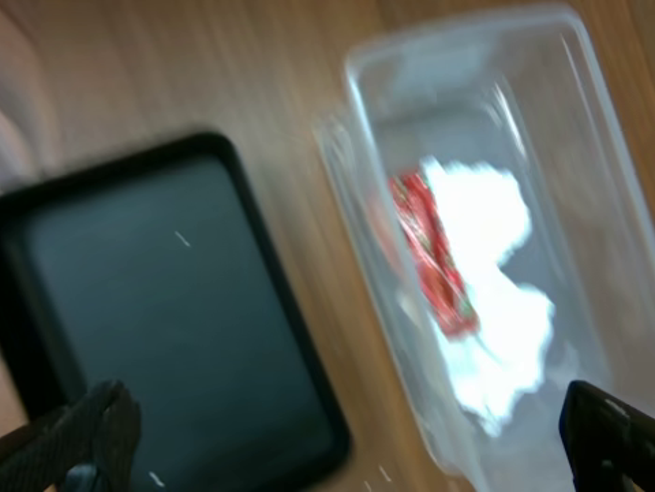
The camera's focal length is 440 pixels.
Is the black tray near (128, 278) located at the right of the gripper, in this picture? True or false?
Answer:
false
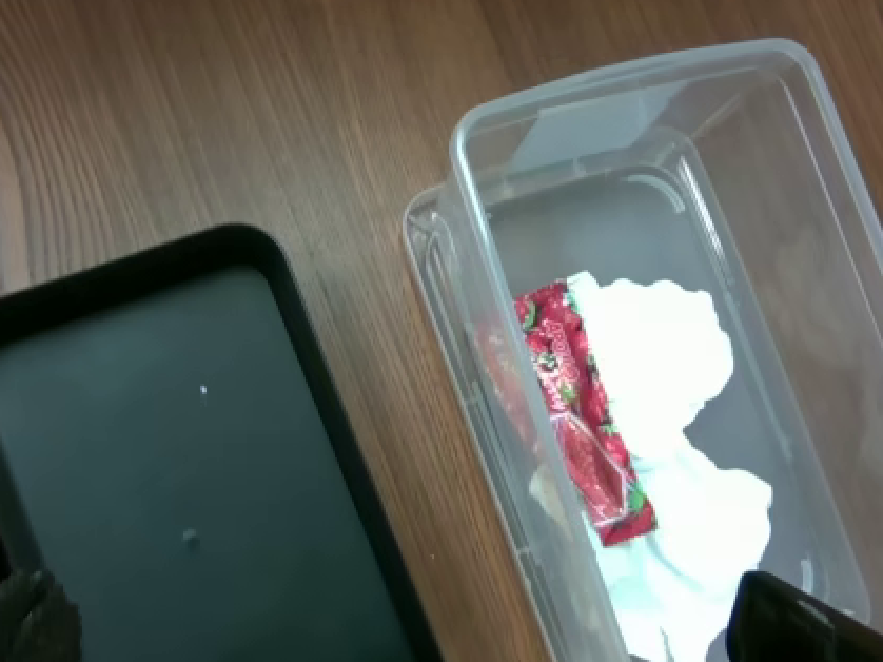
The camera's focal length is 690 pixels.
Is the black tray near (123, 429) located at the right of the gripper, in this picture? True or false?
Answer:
false
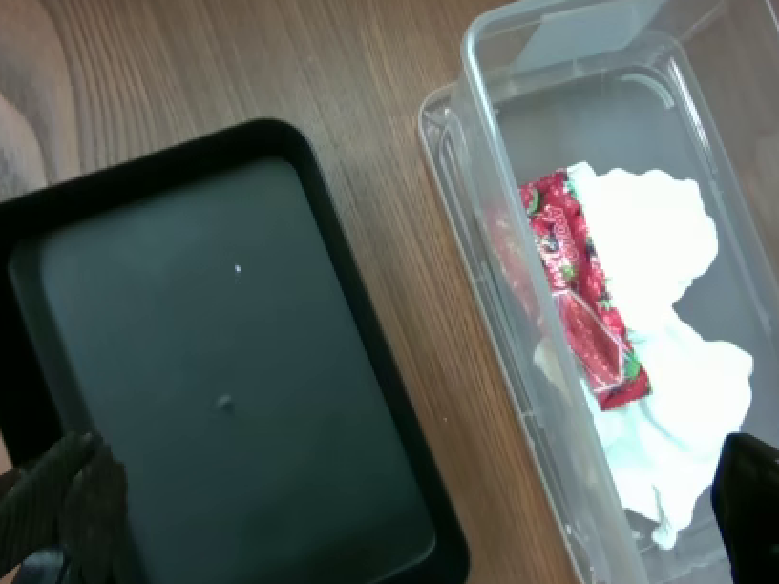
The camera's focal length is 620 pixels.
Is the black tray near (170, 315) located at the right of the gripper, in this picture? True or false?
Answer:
false
